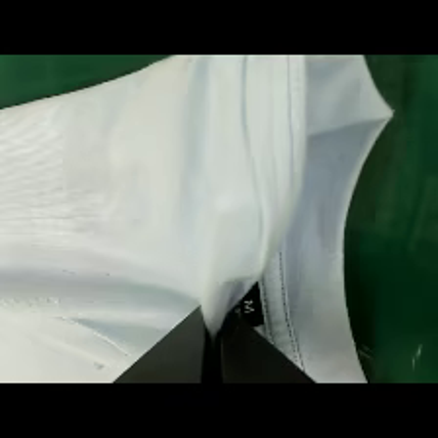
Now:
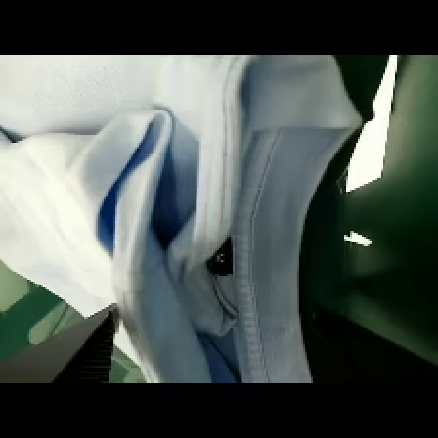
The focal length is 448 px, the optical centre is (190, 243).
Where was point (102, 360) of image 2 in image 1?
on the gripper
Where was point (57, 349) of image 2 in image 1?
on the gripper
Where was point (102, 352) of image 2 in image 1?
on the gripper
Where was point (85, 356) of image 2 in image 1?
on the gripper
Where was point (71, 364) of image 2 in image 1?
on the gripper
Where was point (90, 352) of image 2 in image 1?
on the gripper
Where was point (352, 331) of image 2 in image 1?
on the gripper
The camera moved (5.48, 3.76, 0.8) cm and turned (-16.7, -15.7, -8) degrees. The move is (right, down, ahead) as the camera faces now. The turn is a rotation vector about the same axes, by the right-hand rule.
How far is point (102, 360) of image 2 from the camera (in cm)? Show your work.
Same point in image 1: it moves with the camera, so can't triangulate
Estimated depth ~ 14.9 cm
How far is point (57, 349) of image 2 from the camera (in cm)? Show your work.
Same point in image 1: it moves with the camera, so can't triangulate
Estimated depth ~ 12.5 cm
